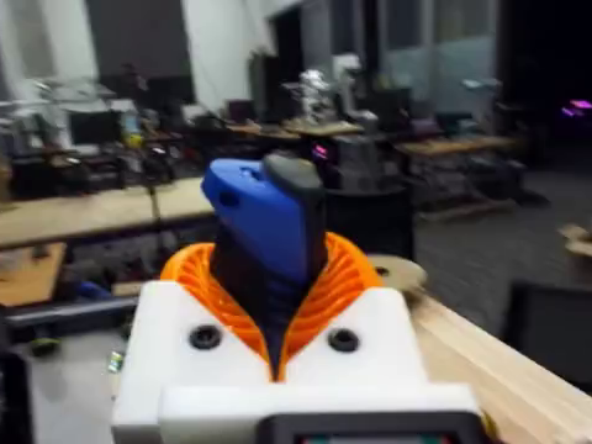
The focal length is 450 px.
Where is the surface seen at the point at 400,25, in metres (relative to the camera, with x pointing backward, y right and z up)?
(-5.726, 1.298, 2.473)

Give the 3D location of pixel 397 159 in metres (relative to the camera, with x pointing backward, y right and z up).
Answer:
(-4.940, 1.087, 0.673)

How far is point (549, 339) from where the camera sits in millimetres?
1106

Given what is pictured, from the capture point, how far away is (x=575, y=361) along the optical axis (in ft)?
3.627

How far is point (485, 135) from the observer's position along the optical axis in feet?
17.191

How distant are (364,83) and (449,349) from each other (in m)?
4.850

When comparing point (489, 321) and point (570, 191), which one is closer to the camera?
point (489, 321)

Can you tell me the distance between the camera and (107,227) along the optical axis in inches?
87.84

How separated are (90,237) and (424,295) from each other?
1758mm

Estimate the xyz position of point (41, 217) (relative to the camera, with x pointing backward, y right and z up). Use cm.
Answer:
(-245.7, -144.2, 2.4)

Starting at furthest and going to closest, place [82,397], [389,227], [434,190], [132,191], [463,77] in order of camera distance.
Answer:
[463,77], [434,190], [132,191], [389,227], [82,397]

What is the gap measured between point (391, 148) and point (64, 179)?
3.250 meters

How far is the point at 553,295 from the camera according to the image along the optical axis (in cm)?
106.8

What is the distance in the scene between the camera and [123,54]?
5.211m

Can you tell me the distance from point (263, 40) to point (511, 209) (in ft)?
12.330

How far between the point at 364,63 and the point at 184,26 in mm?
2327

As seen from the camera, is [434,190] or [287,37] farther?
[287,37]

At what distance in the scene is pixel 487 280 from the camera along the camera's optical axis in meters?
3.131

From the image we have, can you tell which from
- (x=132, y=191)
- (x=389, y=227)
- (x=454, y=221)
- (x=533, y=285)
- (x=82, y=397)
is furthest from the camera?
(x=454, y=221)

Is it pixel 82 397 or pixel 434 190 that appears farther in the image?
pixel 434 190

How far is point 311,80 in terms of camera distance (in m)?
5.361

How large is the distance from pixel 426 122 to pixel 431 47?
1.242 meters

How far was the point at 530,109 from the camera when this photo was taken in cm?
567.6
